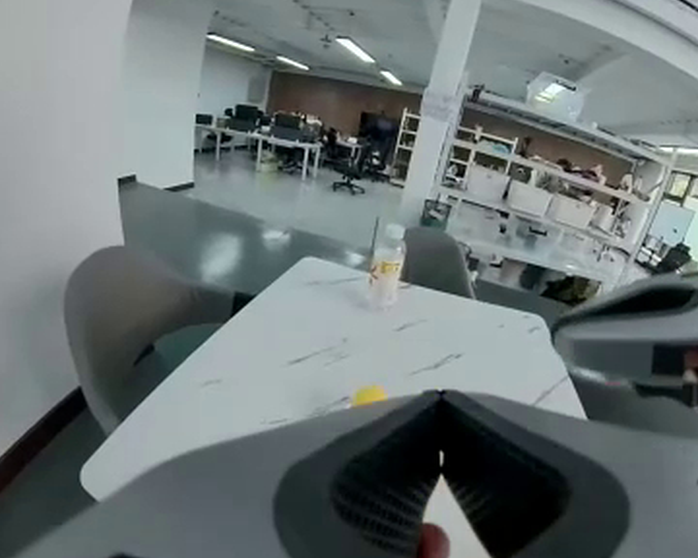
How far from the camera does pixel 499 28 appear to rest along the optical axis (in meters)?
2.150

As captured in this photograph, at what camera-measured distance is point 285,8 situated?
3.020 metres

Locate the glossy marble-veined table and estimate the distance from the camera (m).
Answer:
[394, 343], 0.566 m

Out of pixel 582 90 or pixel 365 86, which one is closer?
pixel 582 90

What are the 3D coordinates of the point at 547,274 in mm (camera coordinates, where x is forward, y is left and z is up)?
(2360, -1864, 10)

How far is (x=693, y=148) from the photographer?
79.91 inches

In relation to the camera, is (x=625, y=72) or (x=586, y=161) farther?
(x=586, y=161)

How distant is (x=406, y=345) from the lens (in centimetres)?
56.5

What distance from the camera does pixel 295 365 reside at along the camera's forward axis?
19.62 inches

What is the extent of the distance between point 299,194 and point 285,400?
439.1cm

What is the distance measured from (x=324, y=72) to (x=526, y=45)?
3844mm

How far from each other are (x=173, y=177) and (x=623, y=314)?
4955mm

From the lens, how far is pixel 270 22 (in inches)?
147.80

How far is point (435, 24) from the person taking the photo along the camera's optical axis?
2398 millimetres

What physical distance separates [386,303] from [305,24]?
15.231ft

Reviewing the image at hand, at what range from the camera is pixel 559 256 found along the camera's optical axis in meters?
2.258

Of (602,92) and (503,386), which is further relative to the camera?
(602,92)

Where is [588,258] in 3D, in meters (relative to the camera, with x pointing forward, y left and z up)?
(2.347, -2.424, 0.159)
